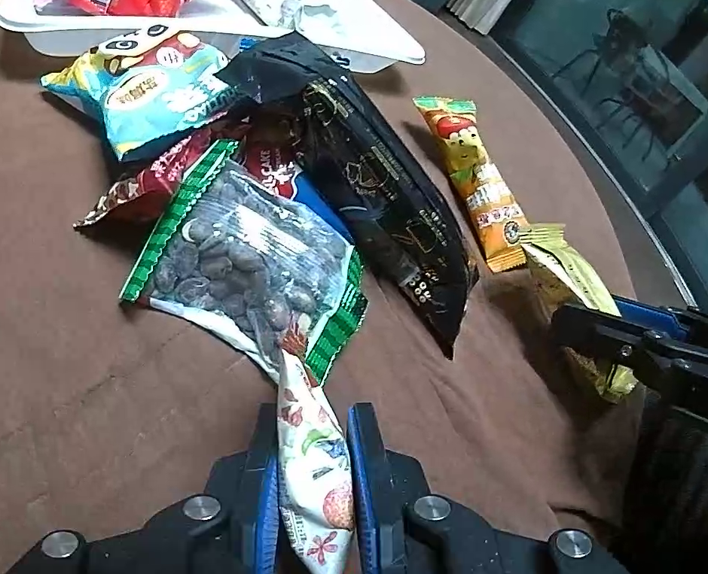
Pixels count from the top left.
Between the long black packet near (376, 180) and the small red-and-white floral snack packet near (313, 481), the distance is 11.2 centimetres.
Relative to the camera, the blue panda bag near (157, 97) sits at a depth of 15.6 centimetres.
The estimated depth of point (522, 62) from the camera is 245.2 centimetres.
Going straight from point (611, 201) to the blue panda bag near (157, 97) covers 236.0 centimetres.
